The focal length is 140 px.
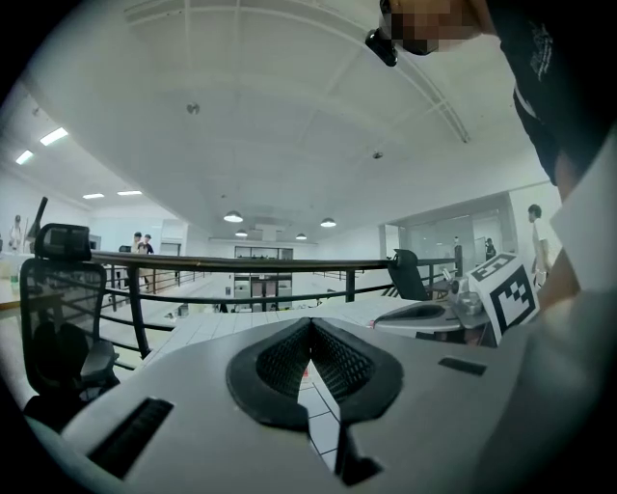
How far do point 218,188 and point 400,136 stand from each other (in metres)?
4.975

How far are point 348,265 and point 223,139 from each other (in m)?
3.381

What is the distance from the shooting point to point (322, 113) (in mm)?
2034

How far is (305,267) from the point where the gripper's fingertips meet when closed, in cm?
76.1

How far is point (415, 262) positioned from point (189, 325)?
1.533m

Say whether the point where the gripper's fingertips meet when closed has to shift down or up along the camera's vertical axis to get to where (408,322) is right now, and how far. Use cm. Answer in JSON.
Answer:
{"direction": "down", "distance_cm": 3.1}

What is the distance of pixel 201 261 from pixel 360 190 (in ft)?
15.793

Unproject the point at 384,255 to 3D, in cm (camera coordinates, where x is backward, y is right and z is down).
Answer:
(-427.0, 234.7, 27.6)

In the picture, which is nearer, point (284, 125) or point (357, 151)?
point (284, 125)

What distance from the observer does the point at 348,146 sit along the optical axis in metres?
2.783

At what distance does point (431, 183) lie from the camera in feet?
8.641

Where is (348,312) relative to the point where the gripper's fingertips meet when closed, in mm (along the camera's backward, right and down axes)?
(-575, 190, 278)

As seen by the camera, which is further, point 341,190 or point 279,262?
point 341,190

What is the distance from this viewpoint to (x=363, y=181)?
4026 millimetres

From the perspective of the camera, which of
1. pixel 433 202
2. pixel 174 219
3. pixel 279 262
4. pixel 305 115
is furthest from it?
pixel 174 219

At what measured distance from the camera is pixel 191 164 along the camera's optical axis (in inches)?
106.22

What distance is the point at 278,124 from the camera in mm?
2256

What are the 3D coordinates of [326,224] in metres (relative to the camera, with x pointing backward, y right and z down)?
(-4.722, 0.559, -0.727)

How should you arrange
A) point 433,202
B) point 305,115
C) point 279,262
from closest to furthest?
point 279,262, point 305,115, point 433,202

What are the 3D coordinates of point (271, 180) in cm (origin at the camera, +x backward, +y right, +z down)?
(-395.2, -110.0, -190.6)

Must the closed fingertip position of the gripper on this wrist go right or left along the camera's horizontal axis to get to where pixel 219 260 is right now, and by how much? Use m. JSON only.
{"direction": "left", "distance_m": 0.481}

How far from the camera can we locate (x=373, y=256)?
14.756 ft

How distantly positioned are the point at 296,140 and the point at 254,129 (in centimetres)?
87.1

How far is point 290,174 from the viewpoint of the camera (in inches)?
147.42

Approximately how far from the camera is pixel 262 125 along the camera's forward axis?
222.7 centimetres

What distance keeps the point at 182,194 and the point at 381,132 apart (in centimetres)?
483.3

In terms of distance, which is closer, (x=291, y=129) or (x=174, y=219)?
(x=291, y=129)
